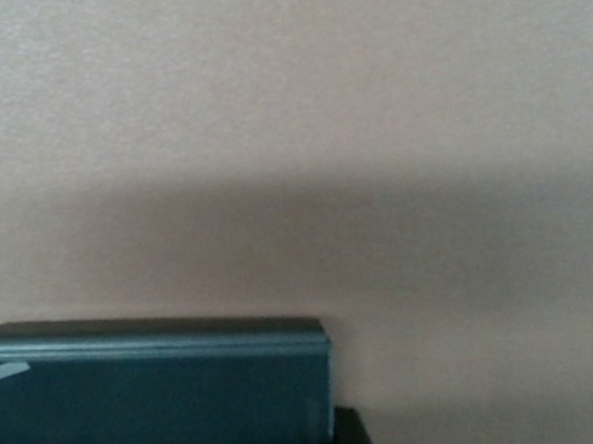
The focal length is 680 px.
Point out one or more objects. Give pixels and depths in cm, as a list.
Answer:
- phone (149, 437): 13.2 cm

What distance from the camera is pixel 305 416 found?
137 millimetres

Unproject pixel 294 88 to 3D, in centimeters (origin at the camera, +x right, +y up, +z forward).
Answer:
(-0.1, 2.8, 14.4)

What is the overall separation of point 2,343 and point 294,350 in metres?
0.057

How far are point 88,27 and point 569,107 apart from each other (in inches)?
4.10

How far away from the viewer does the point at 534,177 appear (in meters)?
0.153

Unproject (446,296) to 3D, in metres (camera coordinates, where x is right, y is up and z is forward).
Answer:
(0.032, -0.016, 0.153)

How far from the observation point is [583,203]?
0.155 m

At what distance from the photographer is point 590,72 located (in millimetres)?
152

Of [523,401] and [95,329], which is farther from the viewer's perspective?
[523,401]

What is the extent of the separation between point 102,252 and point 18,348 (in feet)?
0.087

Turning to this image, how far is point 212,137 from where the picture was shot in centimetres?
14.3

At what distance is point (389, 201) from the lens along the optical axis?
14.9 centimetres

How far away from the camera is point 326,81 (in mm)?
144

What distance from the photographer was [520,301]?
0.155m

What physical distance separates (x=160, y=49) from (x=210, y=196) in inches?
1.30
